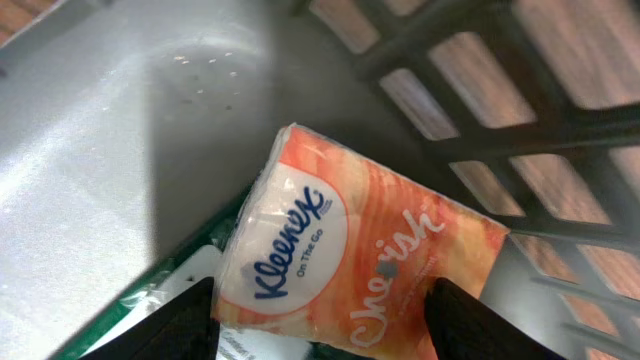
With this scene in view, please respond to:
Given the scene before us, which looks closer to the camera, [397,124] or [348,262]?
[348,262]

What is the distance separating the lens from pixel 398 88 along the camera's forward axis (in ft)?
0.322

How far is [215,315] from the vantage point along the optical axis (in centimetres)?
8.4

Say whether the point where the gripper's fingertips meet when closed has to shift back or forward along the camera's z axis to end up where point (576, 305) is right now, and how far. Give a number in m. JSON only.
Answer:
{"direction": "forward", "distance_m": 0.022}

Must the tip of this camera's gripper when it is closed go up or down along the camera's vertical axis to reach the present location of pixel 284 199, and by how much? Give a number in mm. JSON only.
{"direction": "up", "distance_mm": 29}

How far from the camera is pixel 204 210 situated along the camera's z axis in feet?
0.340

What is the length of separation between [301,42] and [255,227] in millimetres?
60

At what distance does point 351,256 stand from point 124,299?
0.071 metres

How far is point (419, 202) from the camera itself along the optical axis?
91 millimetres

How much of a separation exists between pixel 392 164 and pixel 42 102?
0.346ft

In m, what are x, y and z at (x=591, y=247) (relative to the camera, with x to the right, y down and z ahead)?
(0.076, 0.019, 0.090)

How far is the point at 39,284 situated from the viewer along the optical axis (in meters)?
0.093

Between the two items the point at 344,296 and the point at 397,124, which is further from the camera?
the point at 397,124

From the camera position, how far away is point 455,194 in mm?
116

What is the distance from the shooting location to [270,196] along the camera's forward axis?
0.267ft

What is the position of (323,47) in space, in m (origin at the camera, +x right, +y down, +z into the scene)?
(0.000, -0.042, 0.102)

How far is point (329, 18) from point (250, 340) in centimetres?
10.3

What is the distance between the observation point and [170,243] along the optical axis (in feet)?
0.333

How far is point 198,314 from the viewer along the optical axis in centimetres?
7.9

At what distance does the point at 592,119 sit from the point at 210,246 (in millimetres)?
103

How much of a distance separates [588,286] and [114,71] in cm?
16.2

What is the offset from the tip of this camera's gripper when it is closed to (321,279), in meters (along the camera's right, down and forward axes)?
(0.001, -0.008, -0.009)

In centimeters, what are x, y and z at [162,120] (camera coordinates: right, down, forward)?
(-4.9, -1.8, 9.9)

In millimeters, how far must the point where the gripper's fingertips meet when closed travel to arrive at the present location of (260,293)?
20
